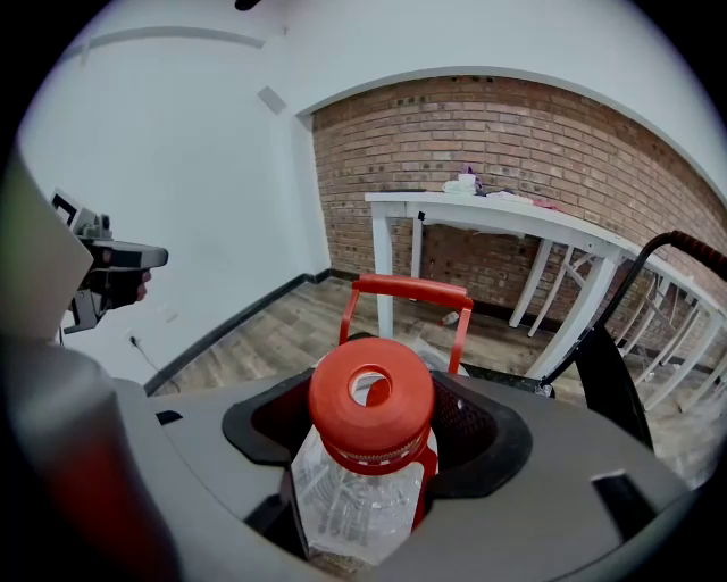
How far apart are pixel x=353, y=215 and pixel x=257, y=279 in real space, point to point? Tell me briefly.
I get 89 cm.

How far apart are pixel x=325, y=327 and pixel x=400, y=356 in real space, point to point? Tell me briefly.
I get 105 cm.

How far apart are pixel x=344, y=227 and pixel x=335, y=225 in real space, point to point? Tell me briefly.
I get 9 cm.

How far away from the viewer does pixel x=400, y=356 sit? Tell me briefly.
Approximately 9 cm.

Distance of pixel x=257, y=279 from the lens? Tell me briefly.
It's about 118 cm away.

In this picture, how far from the camera is pixel x=344, y=227? Tell me briefly.
That's 132 cm.

